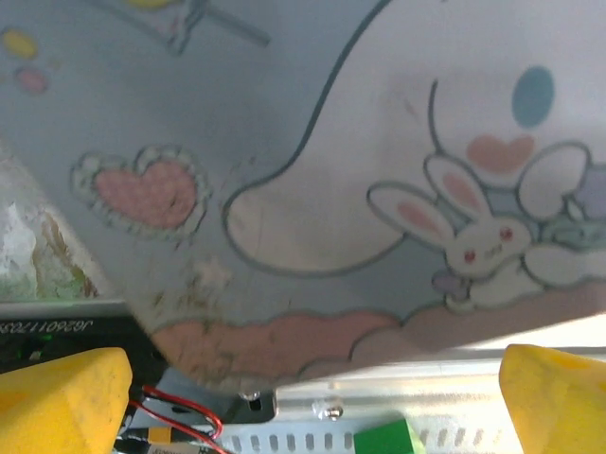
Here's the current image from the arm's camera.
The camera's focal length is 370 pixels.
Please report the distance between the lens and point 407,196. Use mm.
roughly 57 millimetres
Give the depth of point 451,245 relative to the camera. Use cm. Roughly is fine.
roughly 6 centimetres
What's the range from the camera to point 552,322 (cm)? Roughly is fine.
roughly 7 centimetres
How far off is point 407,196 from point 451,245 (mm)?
roughly 13 millimetres
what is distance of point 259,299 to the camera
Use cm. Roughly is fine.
roughly 7 centimetres
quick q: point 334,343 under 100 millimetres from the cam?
yes
